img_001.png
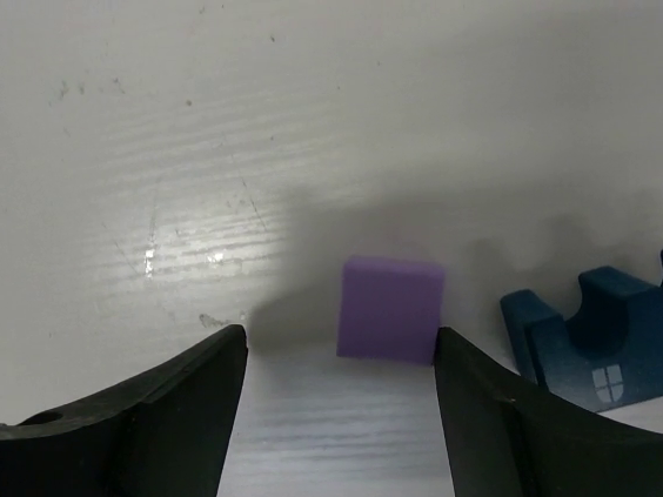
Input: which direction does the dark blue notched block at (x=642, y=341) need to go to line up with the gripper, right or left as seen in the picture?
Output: left
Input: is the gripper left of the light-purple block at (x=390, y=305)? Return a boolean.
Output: true
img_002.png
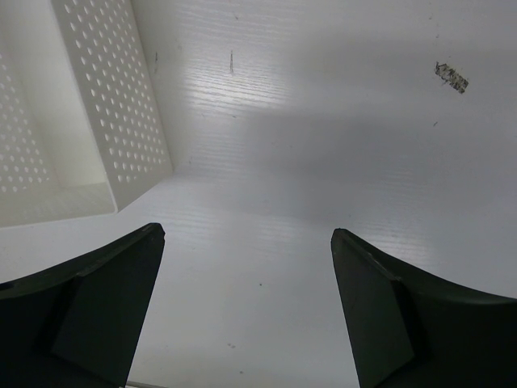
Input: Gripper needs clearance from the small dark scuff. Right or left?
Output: left
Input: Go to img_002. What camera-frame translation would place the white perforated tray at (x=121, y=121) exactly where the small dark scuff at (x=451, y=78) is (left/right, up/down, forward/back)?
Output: 246 millimeters to the right, 41 millimeters up, 28 millimeters forward
